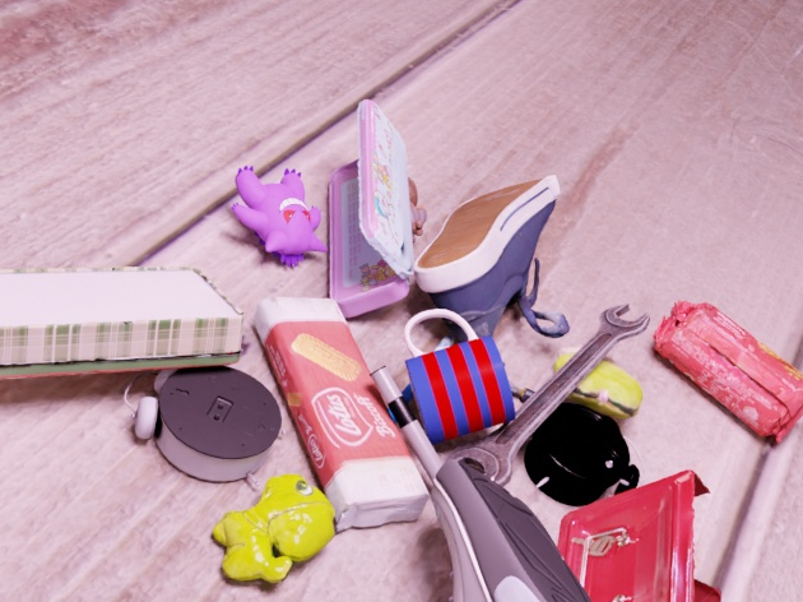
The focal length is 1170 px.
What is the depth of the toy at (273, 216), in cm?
109.1
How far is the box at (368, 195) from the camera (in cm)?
109.8
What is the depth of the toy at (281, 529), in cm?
85.8
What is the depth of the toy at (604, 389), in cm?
110.6
